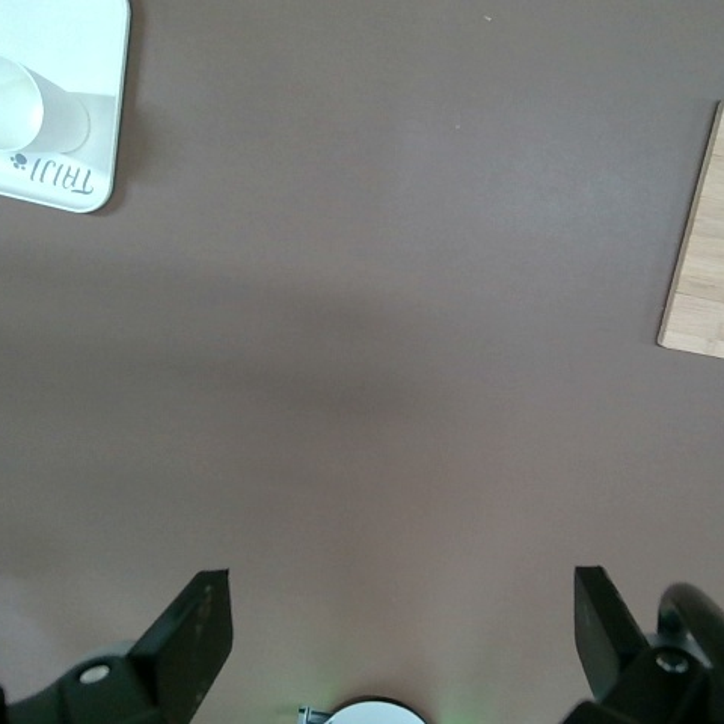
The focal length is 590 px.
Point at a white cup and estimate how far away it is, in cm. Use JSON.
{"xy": [9, 109], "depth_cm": 55.9}
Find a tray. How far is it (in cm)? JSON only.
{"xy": [73, 41], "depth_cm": 54.7}
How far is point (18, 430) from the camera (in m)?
0.638
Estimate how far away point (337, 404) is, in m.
0.622
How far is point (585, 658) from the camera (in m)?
0.135
